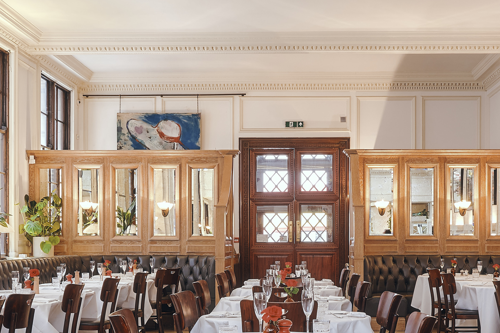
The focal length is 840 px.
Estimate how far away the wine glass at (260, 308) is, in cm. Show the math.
Edges: (260, 286), (260, 330)
True span: about 19.8 cm
Span in the image = 330 - 286 = 44 px
Distance from the camera = focal length * true span / span in the image = 840 * 19.8 / 44 = 378.0 cm
